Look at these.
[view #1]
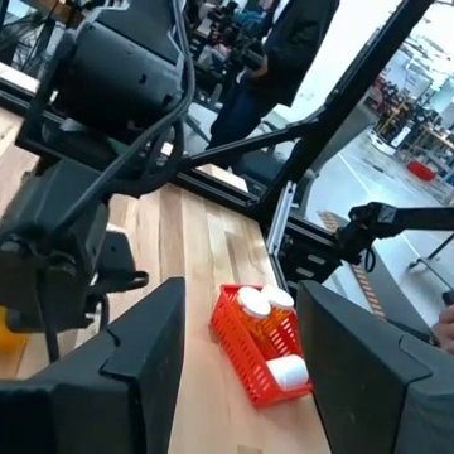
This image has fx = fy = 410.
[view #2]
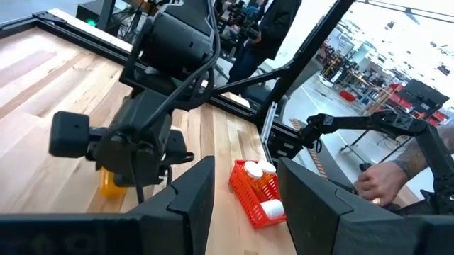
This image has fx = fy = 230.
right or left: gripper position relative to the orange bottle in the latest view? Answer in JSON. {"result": "right"}
